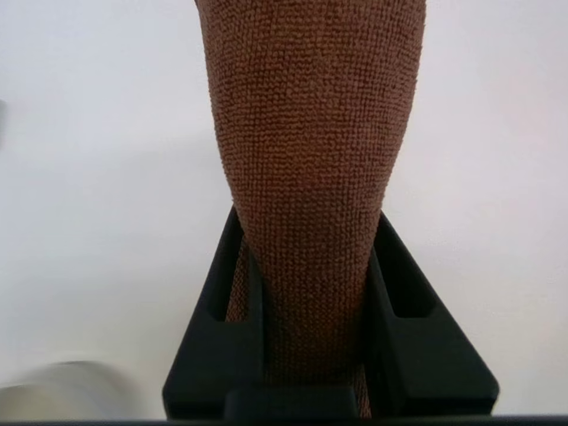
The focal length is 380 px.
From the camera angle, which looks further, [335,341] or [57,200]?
[57,200]

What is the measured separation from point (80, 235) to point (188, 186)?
0.10 metres

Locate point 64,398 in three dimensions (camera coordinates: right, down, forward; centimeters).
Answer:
(-15.0, 12.7, 25.4)

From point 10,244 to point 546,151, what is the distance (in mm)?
428

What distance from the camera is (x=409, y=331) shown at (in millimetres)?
74

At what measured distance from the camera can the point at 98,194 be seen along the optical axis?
0.31 metres

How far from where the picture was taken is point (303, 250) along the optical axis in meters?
0.08

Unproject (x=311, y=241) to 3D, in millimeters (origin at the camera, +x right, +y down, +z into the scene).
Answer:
(6, 6, 82)

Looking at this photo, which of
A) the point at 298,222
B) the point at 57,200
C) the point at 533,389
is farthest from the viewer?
the point at 57,200

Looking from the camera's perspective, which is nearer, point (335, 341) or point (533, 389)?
point (335, 341)

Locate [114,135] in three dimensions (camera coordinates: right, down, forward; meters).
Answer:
(-0.141, -0.065, 0.310)

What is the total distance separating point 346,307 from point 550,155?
0.27m

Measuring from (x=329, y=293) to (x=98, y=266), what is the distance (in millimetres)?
269

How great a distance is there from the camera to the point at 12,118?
31.8 cm

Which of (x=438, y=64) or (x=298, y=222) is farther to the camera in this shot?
(x=438, y=64)

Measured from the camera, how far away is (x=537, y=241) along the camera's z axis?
0.28 metres

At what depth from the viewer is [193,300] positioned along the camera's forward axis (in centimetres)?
29.3

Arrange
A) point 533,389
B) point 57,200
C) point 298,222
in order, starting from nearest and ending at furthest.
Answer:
point 298,222 → point 533,389 → point 57,200

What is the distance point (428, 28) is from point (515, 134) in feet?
0.34

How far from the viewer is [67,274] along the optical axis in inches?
11.98

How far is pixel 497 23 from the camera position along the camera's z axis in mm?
293

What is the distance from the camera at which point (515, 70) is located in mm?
290

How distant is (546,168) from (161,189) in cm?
29.0
